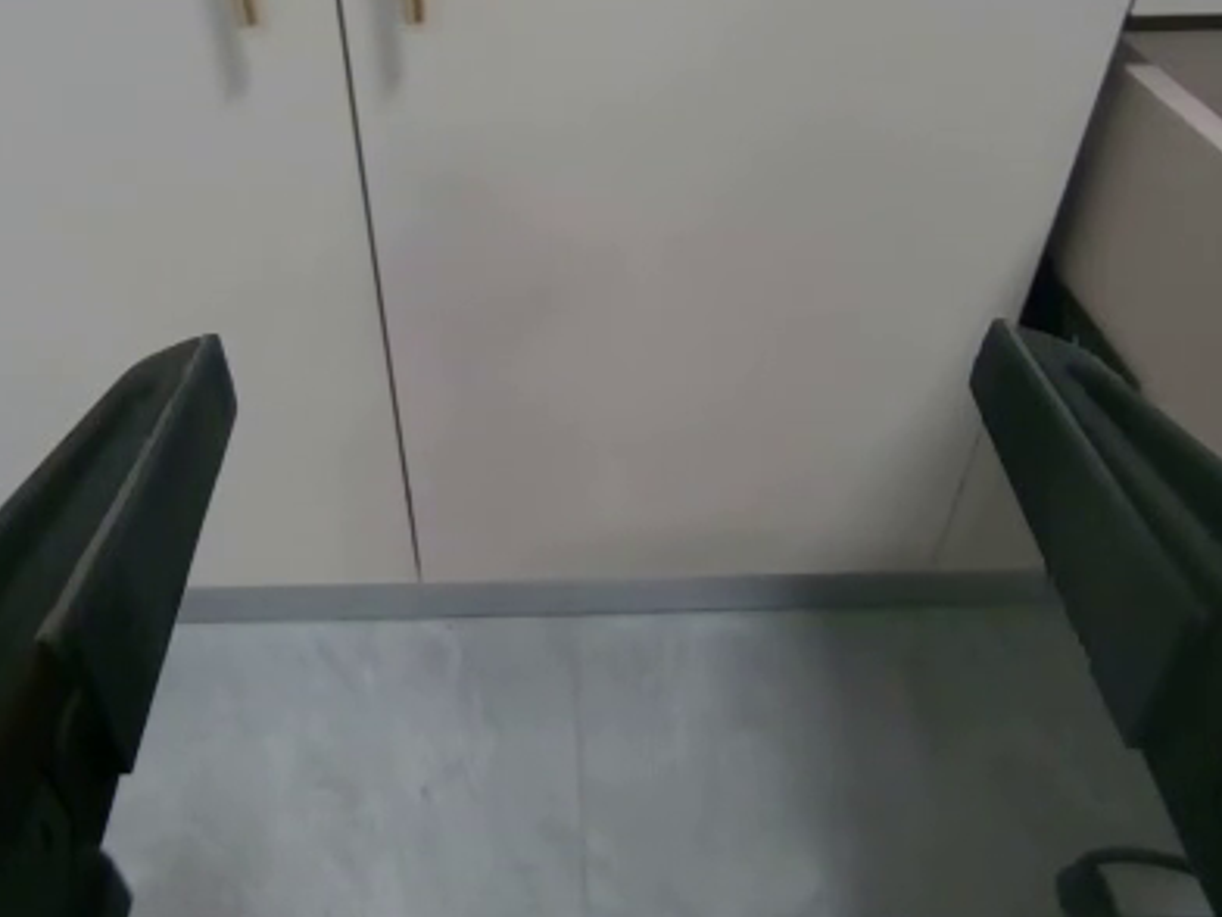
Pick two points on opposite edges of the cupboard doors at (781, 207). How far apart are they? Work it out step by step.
Actual span ≈ 38.4 cm
Edge pixels: (375, 207), (1052, 207)
Span in pixels = 1052 - 375 = 677 px
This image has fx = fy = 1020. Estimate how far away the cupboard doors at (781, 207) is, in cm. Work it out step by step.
Distance from the camera = focal length * actual span / span in pixels = 1020 * 38.4 / 677 = 57.9 cm
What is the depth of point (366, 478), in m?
0.70
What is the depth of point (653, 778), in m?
0.76
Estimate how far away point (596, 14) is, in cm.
49.7
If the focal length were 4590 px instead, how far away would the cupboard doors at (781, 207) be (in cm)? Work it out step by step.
Distance from the camera = focal length * actual span / span in pixels = 4590 * 38.4 / 677 = 260.3 cm
